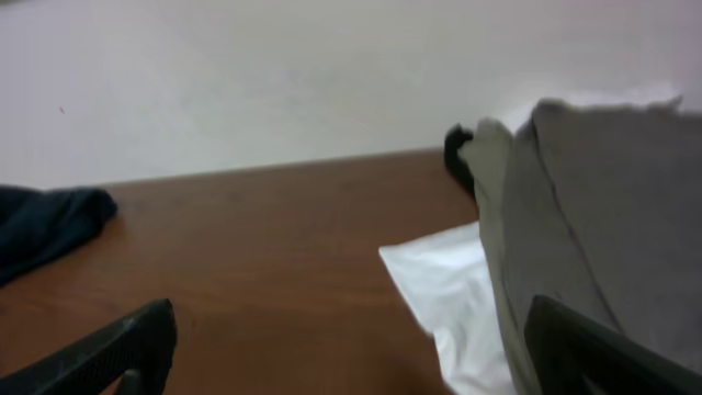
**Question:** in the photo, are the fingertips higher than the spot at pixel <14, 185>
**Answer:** no

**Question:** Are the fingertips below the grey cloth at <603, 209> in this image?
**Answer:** yes

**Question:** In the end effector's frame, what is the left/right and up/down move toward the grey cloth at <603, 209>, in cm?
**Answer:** 24.9 centimeters to the right / 8.4 centimeters down

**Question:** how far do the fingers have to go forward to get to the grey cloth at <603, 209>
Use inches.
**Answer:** roughly 9.4 inches

